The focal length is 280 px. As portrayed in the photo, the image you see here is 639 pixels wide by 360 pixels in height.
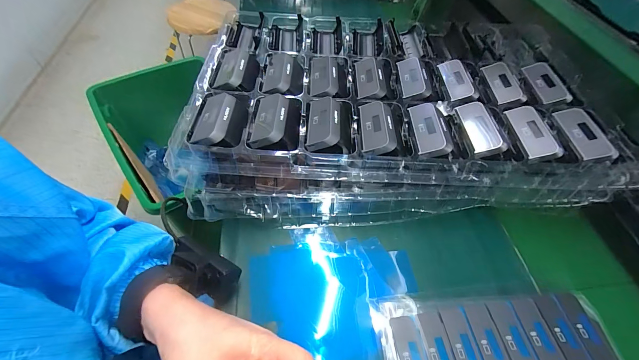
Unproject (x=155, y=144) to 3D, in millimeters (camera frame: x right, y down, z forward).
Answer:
(-530, -114, 910)

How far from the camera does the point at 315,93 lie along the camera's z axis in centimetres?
34.3

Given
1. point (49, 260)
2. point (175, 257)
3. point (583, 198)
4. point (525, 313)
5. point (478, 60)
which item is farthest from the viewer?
point (478, 60)

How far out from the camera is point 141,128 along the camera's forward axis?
844 millimetres

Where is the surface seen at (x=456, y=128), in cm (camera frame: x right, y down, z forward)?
(15.9, -6.0, 32.6)

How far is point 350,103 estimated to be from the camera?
33.7cm

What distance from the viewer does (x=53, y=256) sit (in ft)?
0.657

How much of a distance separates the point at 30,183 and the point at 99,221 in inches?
4.32

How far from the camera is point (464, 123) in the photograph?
323mm

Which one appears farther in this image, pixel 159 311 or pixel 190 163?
pixel 190 163

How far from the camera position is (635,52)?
0.717 metres

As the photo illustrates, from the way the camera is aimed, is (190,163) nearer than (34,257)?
No

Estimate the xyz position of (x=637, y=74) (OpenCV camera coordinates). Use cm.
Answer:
(77.8, -25.7, 68.9)

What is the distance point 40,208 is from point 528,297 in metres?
0.436

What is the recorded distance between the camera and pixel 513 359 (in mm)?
265

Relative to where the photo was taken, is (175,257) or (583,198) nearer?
(175,257)

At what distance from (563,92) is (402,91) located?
0.653 ft

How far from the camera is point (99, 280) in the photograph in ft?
0.769

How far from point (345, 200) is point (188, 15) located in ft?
4.517

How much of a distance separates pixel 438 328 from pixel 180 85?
839 mm

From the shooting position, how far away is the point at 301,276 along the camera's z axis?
323mm

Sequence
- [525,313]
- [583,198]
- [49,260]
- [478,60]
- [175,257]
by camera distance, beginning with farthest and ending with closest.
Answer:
1. [478,60]
2. [583,198]
3. [525,313]
4. [175,257]
5. [49,260]

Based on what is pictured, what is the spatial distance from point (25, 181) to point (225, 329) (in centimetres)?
16.3
